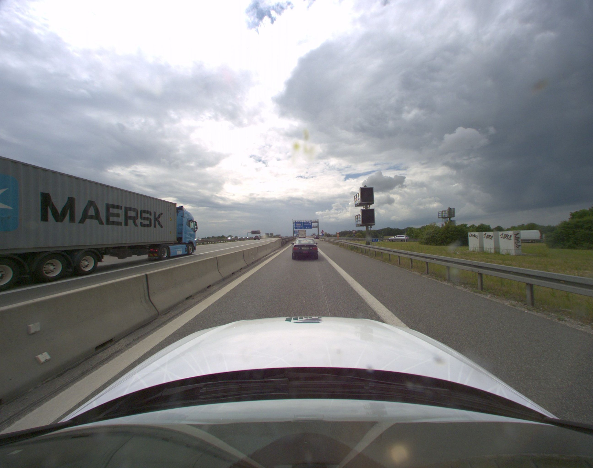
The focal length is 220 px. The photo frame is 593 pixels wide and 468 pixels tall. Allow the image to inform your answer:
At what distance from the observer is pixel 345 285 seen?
21.8ft

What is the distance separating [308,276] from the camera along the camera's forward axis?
8.02 meters

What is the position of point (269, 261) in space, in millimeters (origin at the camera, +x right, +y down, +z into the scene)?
(-1860, 1692, 13181)

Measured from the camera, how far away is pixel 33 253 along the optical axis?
7609mm

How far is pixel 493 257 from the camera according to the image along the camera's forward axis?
1468 cm

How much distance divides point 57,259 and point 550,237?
37566 millimetres

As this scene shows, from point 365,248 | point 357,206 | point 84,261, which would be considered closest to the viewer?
point 84,261

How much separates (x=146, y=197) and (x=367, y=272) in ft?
42.7

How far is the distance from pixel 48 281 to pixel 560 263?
22.2m

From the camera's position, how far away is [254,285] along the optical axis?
6885 mm

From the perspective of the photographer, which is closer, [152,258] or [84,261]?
[84,261]

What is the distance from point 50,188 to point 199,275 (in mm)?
6755

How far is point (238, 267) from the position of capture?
32.7ft

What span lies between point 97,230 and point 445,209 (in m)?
46.8

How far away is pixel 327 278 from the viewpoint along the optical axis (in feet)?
25.7

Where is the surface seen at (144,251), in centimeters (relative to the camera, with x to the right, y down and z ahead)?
(-902, 106, 1282)

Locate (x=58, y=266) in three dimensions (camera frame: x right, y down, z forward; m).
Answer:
(-8.95, 1.24, 8.20)

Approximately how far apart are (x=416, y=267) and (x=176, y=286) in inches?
372

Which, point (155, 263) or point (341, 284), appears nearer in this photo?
point (341, 284)

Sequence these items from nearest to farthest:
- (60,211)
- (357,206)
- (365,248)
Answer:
(60,211) < (365,248) < (357,206)

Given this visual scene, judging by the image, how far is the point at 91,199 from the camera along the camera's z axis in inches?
375

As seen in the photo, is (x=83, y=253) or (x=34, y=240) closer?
(x=34, y=240)

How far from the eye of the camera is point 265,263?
40.1ft
